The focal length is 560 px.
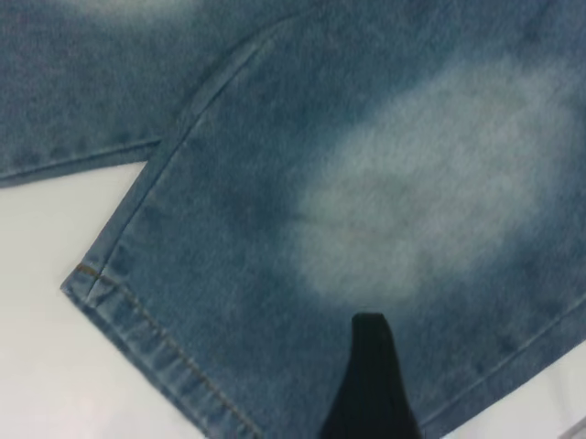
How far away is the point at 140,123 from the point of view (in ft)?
0.84

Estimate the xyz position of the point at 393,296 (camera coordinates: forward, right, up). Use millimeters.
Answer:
(276, 46, -35)

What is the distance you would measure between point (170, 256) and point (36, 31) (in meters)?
0.12

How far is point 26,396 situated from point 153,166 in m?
0.13

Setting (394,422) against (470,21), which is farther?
(470,21)

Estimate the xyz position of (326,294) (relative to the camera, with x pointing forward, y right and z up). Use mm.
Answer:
(275, 13, -34)

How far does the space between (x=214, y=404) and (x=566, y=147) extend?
0.21 m

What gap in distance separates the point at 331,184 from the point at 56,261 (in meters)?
0.14

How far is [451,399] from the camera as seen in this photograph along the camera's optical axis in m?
0.28

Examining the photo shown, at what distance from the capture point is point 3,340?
0.27m

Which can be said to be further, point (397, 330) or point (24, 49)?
point (24, 49)

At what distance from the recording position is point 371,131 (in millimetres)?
265

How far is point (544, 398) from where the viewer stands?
283 mm

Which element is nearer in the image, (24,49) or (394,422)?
(394,422)

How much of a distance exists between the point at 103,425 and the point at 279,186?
0.14 meters

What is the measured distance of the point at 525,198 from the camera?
10.79 inches

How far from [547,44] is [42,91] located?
0.23m

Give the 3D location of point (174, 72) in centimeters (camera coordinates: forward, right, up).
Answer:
(25.4, -5.6, 6.9)

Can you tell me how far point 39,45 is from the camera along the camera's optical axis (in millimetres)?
249

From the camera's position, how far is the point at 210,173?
0.856 feet

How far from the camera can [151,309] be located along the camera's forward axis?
0.27 m
